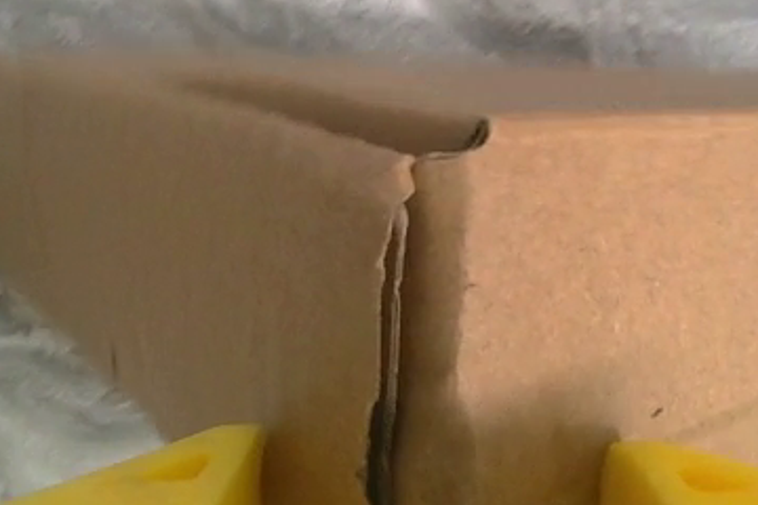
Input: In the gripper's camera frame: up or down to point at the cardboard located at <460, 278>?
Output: Up, as the camera sees it.
